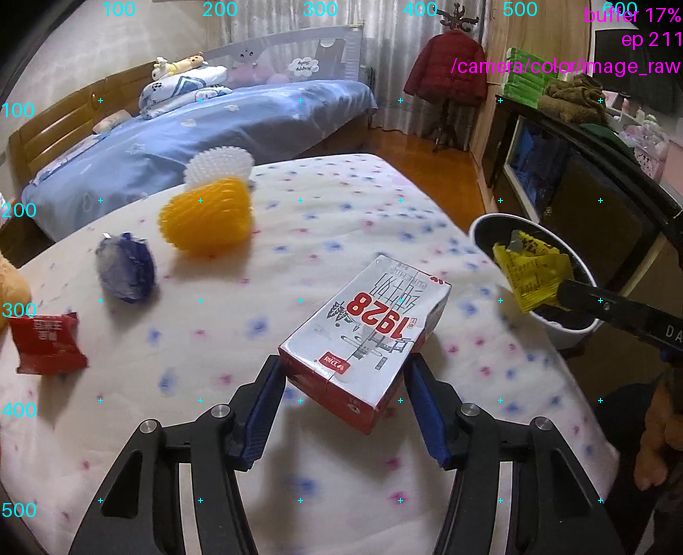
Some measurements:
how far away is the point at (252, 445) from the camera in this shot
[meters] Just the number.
0.068
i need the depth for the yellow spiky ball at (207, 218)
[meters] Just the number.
0.173
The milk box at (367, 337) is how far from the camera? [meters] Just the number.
0.106
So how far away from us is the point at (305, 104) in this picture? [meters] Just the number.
0.781
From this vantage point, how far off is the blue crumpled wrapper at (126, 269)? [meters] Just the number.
0.148
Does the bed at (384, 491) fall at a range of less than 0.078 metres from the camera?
no
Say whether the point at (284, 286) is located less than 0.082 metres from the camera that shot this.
no
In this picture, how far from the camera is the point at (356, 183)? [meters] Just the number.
0.288
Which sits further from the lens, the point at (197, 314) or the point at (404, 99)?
point at (404, 99)
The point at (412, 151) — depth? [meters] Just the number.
1.765
